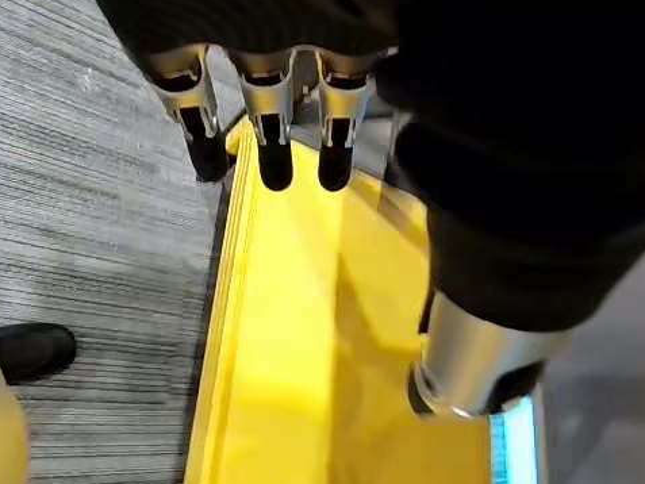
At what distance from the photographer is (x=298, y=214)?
0.52 metres

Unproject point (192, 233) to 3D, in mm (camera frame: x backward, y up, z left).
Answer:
(-661, 13, 208)

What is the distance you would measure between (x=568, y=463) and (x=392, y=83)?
1.00 m

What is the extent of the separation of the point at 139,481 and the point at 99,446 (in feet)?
0.24

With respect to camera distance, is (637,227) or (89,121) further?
(89,121)

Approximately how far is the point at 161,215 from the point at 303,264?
10.63 inches

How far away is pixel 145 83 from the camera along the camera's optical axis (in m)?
0.68

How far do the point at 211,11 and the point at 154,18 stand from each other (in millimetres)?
13

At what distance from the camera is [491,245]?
0.11m

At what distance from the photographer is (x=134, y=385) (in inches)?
21.69

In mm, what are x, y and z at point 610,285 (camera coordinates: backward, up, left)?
(-121, -13, -85)

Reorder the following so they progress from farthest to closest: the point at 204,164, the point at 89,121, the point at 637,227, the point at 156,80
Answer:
the point at 89,121, the point at 204,164, the point at 156,80, the point at 637,227

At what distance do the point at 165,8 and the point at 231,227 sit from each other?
1.405ft

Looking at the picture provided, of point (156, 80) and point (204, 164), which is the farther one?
point (204, 164)

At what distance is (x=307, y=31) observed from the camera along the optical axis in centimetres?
7.6

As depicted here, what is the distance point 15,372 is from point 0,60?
41.1 centimetres

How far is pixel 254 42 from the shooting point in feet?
0.25

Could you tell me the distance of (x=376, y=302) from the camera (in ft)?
1.82

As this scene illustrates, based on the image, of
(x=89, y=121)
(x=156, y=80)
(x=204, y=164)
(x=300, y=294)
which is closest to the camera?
(x=156, y=80)

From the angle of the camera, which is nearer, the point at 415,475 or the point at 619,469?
the point at 415,475

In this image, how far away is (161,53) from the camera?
0.323 feet

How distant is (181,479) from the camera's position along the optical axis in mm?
552

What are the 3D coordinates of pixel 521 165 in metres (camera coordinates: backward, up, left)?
(-0.090, 0.016, -0.043)
